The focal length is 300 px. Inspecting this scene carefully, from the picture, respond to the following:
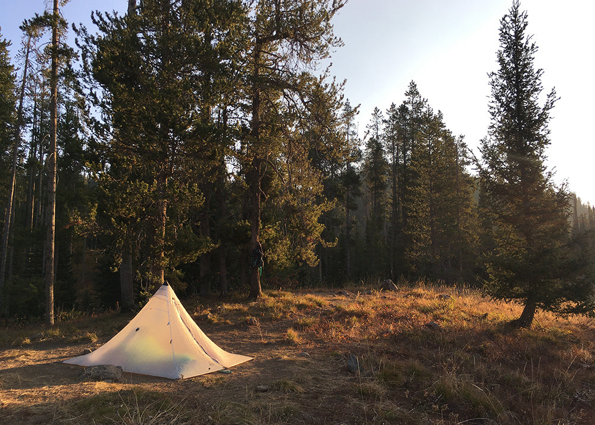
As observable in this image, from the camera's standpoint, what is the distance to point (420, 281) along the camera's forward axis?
19688mm

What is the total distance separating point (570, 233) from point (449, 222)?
18800mm

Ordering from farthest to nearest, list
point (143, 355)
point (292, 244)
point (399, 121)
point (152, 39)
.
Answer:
1. point (399, 121)
2. point (292, 244)
3. point (152, 39)
4. point (143, 355)

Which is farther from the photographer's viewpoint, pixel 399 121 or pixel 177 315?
pixel 399 121

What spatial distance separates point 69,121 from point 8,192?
781 centimetres

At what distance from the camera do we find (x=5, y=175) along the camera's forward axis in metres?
20.2

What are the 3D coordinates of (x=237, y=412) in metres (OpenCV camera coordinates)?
(-0.89, 2.93, 4.47)

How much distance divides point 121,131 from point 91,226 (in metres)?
2.91

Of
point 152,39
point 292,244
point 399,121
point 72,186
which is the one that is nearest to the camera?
point 152,39

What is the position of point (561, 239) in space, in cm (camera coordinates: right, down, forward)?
(851, 87, 980)

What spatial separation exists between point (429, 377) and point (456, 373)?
815mm

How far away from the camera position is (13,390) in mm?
4969

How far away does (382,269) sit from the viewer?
1350 inches

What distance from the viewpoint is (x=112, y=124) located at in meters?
8.79

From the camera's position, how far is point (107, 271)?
22.1 metres

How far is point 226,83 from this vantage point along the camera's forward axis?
8859mm

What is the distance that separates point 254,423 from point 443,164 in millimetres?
28921

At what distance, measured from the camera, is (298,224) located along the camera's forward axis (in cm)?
1269

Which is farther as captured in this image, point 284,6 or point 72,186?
point 72,186

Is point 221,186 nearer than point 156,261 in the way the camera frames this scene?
No

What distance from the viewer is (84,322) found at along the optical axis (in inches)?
459

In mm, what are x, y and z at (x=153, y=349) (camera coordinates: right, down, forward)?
(-2913, 2769, 6152)

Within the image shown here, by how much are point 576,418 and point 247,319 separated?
8080mm
